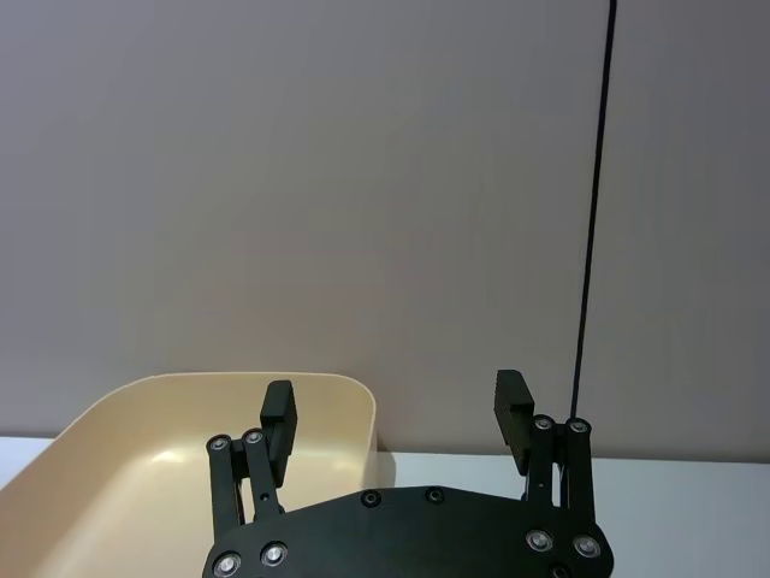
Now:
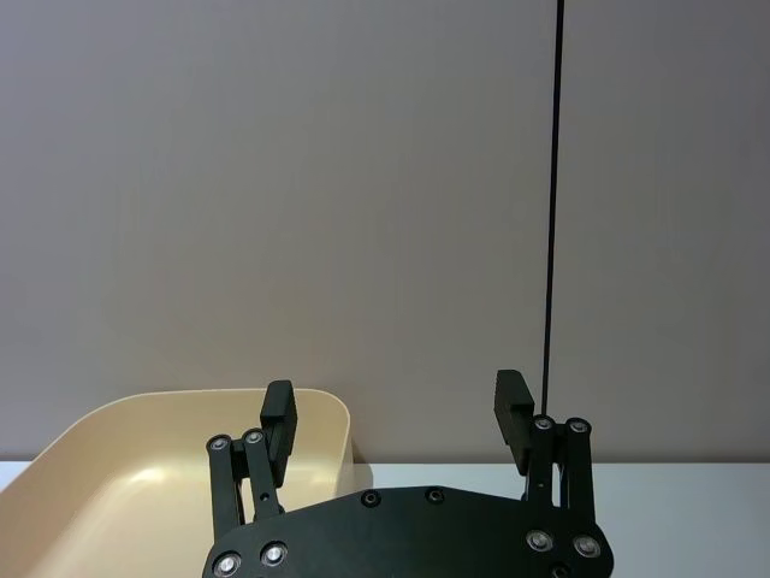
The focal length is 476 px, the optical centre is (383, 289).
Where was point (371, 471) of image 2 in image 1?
[393, 460]
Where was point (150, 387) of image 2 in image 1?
[168, 369]
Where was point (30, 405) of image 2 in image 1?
[46, 385]
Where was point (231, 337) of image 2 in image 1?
[253, 320]
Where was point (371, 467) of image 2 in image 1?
[393, 456]
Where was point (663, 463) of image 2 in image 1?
[698, 458]
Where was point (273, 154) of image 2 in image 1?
[303, 126]
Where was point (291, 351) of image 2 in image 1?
[315, 334]
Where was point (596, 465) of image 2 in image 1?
[628, 459]
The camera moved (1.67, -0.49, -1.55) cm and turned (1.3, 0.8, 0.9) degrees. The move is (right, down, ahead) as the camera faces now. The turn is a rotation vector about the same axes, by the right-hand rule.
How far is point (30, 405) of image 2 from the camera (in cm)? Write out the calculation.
In image 1: (46, 385)
Lens distortion: small
With the camera's turn undone = (46, 385) rotated by (-1.3, -0.8, -0.9) degrees = (36, 403)
Shift in x = 36 - 30 = 6 px, too small to triangulate
Depth by eye ≈ 45.7 cm
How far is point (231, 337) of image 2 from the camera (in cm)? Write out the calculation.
In image 1: (253, 320)
Lens distortion: small
With the camera's turn undone = (253, 320) rotated by (-1.3, -0.8, -0.9) degrees = (246, 333)
Shift in x = 246 - 231 = 15 px
Pixels from centre = 246 - 383 = -137 px
Depth = (focal length * move right - pixels from centre * move ahead) / shift = (476 * 1.67 - (-137) * (-1.55)) / 15 = (794.92 - 212.35) / 15 = 582.57 / 15 = 38.8 cm
